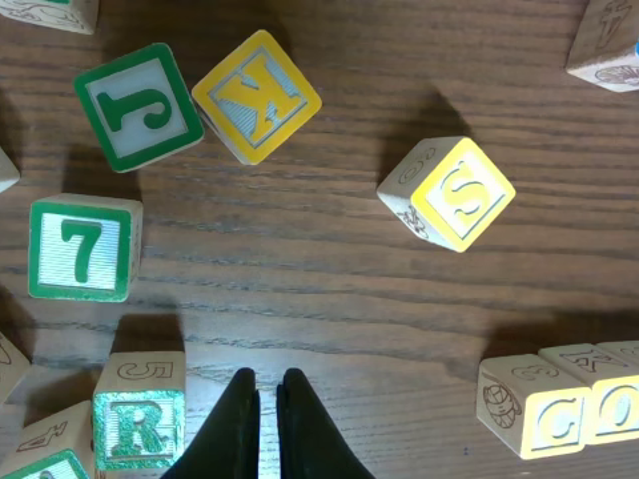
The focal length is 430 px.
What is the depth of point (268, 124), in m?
0.14
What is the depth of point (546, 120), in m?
0.18
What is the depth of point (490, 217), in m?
0.15
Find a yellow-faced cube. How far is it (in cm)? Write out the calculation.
Position in the image: (445, 190)
Edge pixels: (409, 153), (484, 228)
Apparent size = √((484 - 409)² + (228 - 153)²) = 106 px
Actual size ≈ 3.9 cm
Depth = focal length × actual size / apparent size = 430 × 3.9 / 106 = 15.8 cm
